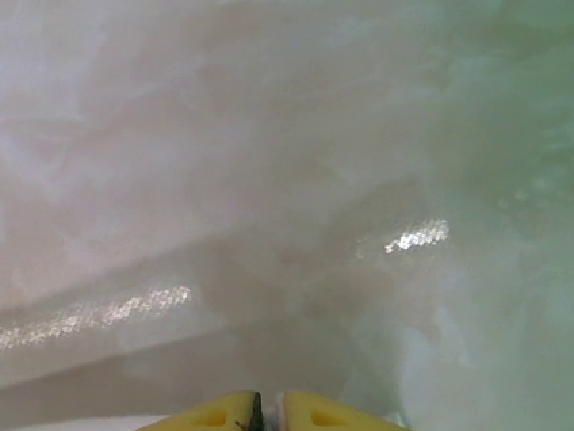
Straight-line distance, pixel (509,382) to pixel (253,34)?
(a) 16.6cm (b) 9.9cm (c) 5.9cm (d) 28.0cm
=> (b)
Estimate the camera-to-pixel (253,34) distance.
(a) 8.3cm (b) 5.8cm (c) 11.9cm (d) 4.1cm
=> (c)
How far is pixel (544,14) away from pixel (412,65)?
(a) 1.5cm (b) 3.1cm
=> (b)
